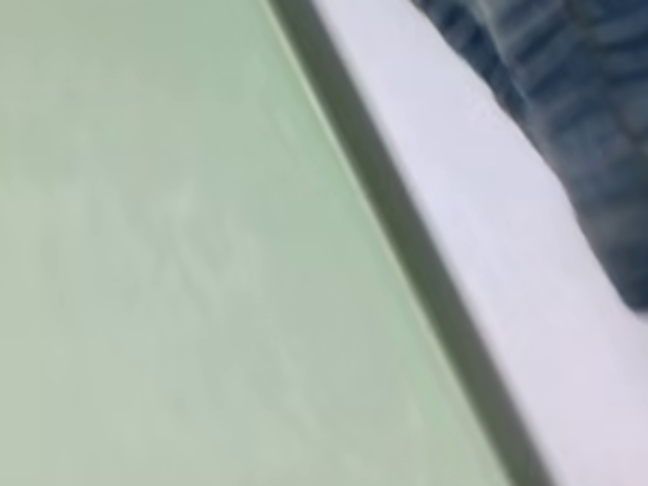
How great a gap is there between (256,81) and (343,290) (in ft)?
0.18

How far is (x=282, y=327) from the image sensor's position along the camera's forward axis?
0.31m

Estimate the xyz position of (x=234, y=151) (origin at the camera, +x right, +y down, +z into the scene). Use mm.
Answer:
(-22, -22, 320)

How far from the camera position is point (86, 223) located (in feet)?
1.09

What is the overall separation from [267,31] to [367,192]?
48 mm

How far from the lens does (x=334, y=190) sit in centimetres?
31.2

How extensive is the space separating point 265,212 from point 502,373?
2.65 inches

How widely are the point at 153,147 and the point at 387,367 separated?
8.0 cm

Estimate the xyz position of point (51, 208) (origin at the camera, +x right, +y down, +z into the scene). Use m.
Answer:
(-0.070, -0.009, 0.336)

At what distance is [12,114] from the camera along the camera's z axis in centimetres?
34.3

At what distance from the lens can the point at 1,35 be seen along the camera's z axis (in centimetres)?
34.6

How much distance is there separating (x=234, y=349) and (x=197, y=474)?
0.098ft

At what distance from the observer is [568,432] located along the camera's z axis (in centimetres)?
28.6

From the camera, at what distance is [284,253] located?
313mm

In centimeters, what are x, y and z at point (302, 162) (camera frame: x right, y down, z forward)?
(-0.5, -1.9, 31.5)

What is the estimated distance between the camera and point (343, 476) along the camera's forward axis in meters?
0.30

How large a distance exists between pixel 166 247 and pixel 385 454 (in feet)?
0.24

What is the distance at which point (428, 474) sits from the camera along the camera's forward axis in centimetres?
29.6
